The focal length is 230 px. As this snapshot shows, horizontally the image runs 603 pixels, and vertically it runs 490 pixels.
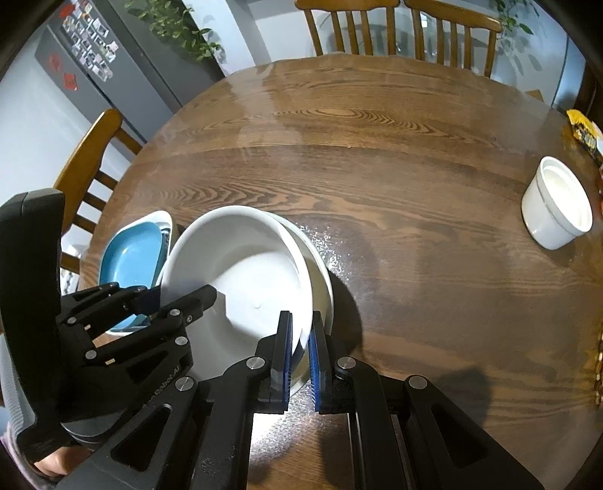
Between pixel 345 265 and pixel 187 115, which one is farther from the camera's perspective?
pixel 187 115

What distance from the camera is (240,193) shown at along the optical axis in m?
0.252

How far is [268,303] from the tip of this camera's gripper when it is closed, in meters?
0.040

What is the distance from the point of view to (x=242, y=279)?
170 mm

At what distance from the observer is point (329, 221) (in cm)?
21.1

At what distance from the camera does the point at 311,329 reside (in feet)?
0.342

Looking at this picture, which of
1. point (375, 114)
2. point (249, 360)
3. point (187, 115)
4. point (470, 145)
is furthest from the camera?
point (187, 115)

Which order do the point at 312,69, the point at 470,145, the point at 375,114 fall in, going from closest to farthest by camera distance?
1. the point at 470,145
2. the point at 375,114
3. the point at 312,69

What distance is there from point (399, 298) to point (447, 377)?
0.079m

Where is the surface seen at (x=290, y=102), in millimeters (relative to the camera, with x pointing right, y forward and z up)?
(-14, 305, 244)

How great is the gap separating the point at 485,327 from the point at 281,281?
0.569 ft

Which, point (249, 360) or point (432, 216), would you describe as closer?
point (249, 360)

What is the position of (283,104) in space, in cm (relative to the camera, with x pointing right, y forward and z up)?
(-2.5, 30.7, 24.1)

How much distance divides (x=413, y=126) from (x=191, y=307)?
30.7 centimetres

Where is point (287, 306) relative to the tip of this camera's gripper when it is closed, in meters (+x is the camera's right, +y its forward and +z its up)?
(-0.009, 0.023, 0.004)

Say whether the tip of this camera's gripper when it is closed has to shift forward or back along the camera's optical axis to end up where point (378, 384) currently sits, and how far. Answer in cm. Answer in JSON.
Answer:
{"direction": "back", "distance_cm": 6.3}

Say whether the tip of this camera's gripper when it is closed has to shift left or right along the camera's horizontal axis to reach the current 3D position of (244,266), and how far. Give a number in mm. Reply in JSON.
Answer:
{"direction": "left", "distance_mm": 42}

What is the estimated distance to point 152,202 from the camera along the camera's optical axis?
0.984 feet

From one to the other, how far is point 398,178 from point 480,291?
5.30 inches

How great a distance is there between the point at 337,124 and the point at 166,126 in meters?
0.408

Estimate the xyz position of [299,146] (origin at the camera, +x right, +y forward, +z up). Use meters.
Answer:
(-0.001, 0.259, 0.137)

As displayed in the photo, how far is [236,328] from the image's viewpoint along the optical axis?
17.0 centimetres

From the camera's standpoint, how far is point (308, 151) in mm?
252

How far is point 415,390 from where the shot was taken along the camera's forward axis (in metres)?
0.061

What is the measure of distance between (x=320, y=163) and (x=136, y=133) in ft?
4.805

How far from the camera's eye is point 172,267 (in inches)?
5.82

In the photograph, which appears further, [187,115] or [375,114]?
[187,115]
